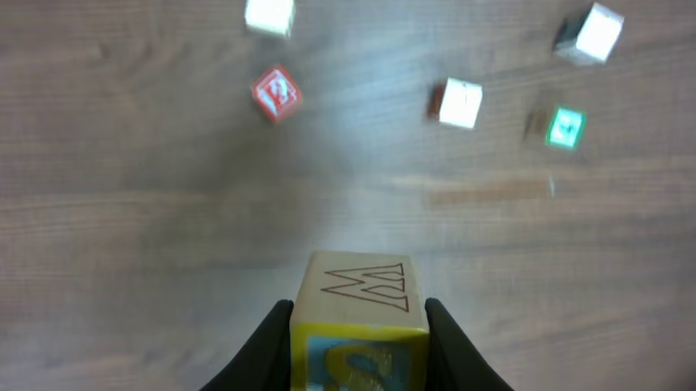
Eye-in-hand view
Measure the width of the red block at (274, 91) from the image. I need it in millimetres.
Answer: 33
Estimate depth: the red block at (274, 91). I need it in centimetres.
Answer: 27.0
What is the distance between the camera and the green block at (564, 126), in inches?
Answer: 11.6
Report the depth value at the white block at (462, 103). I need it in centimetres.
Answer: 28.4
